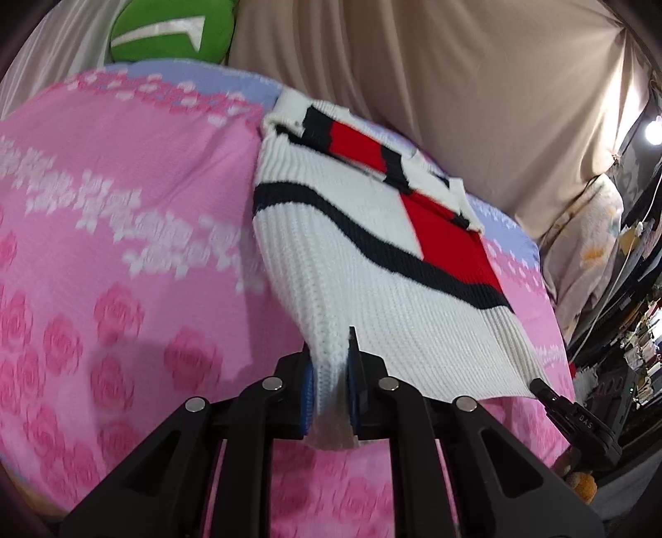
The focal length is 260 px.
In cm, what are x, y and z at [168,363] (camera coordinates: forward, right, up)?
(11.6, -9.0, -5.2)

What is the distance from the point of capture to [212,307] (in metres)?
0.15

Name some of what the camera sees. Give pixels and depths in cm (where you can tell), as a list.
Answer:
- pink bedspread (104, 248)
- sweater (372, 265): 22.1 cm

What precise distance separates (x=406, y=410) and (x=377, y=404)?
11mm

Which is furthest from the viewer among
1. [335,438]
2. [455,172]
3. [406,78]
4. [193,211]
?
[455,172]

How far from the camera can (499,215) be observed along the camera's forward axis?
2.090ft

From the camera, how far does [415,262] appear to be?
0.26 metres

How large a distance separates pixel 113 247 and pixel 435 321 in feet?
0.90

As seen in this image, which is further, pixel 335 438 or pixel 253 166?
pixel 253 166

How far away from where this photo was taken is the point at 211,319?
0.14 m

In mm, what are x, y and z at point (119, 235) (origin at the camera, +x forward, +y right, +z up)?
(136, -151, 26)

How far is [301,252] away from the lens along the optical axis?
0.15 m

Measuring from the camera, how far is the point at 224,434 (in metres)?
0.06

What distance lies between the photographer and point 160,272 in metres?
0.14

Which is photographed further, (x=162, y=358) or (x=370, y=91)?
(x=370, y=91)

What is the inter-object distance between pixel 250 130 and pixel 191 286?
0.816 feet

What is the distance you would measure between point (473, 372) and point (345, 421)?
6.66 inches

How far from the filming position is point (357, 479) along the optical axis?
123mm
